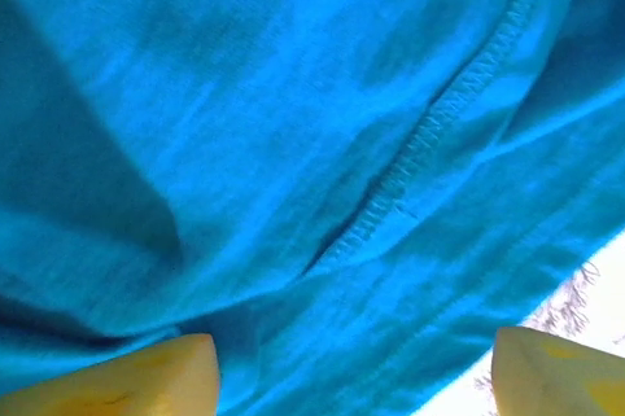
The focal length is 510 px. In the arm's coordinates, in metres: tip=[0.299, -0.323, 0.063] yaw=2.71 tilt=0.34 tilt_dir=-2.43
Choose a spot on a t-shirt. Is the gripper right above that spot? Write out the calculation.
T-shirt: pixel (310, 113)
Spot straight below the gripper: (332, 282)
Error right in the picture: about -0.006 m
Error up in the picture: about 0.044 m
Picture right, in the arm's axes = (cos(yaw), sin(yaw)) = (cos(2.71), sin(2.71)) = (-0.908, 0.418)
Picture up, in the arm's axes = (-sin(yaw), cos(yaw)) = (-0.418, -0.908)
Move = error right * picture right + error up * picture up = -0.006 * (-0.908, 0.418) + 0.044 * (-0.418, -0.908) = (-0.013, -0.042) m
Goal = tip + move = (0.299, -0.323) + (-0.013, -0.042) = (0.286, -0.365) m
Distance to move = sqrt((-0.013)^2 + (-0.042)^2) = 0.044 m
Lined up (within 0.02 m)? 0.044 >= 0.02, so no
